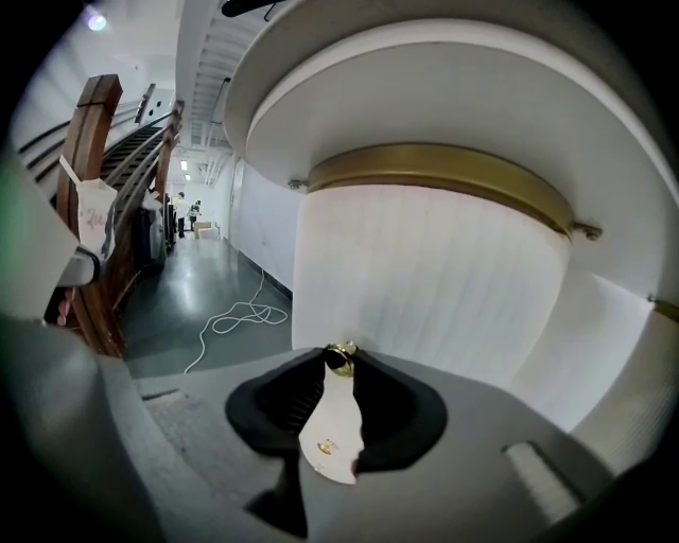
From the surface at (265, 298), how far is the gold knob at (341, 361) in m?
1.40
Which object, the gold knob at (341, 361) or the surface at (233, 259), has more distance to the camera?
surface at (233, 259)
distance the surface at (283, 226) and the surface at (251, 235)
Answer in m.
0.93
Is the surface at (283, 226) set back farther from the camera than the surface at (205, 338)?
Yes.
